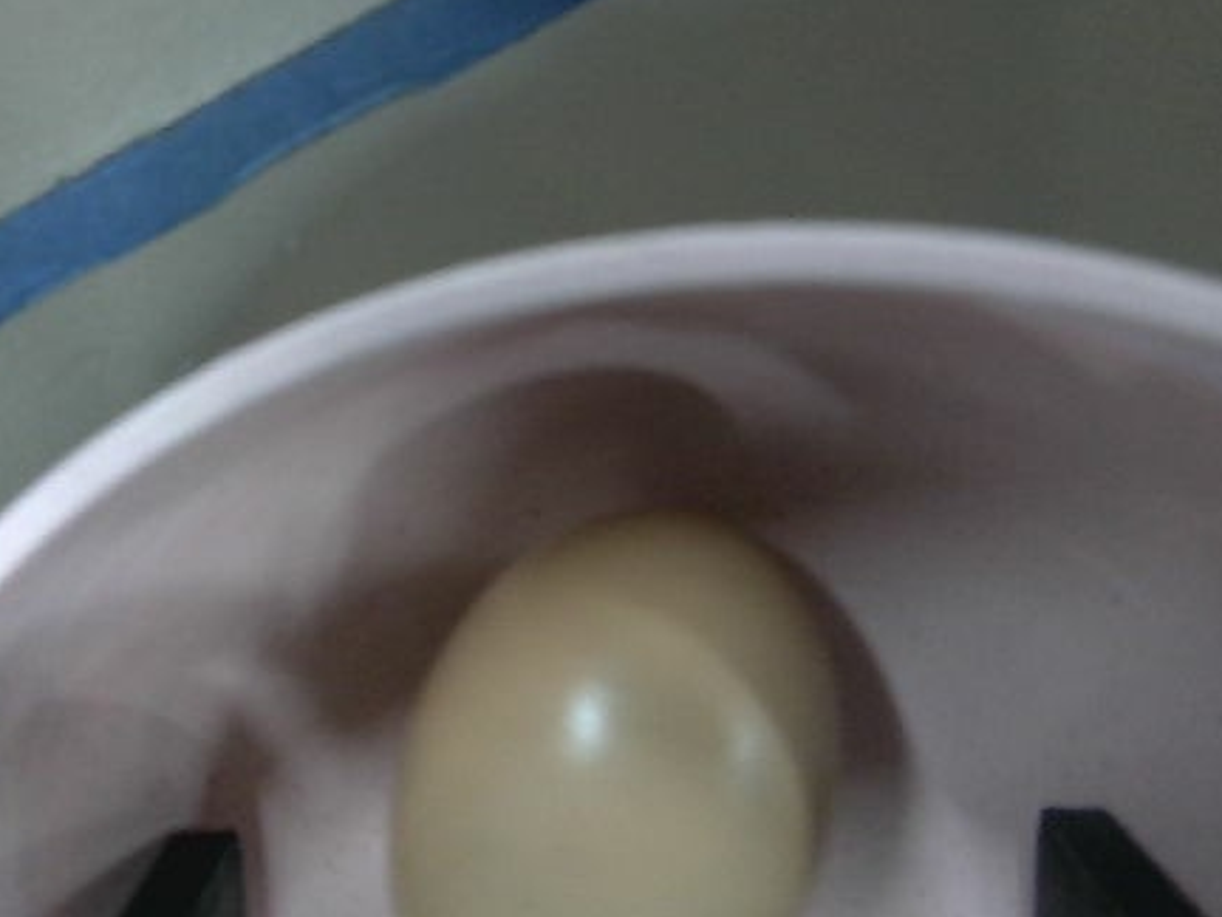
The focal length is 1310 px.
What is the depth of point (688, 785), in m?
0.125
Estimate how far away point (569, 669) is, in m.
0.127
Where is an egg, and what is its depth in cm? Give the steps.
Pixel: (620, 771)
Endpoints: (400, 783), (833, 783)
Span in the image = 833 - 400 = 433 px
True span ≈ 4.4 cm
Depth = focal length · true span / span in the image = 1310 · 4.4 / 433 = 13.3 cm
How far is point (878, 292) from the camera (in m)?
0.136
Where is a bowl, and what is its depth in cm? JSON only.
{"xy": [1093, 496], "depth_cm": 14.4}
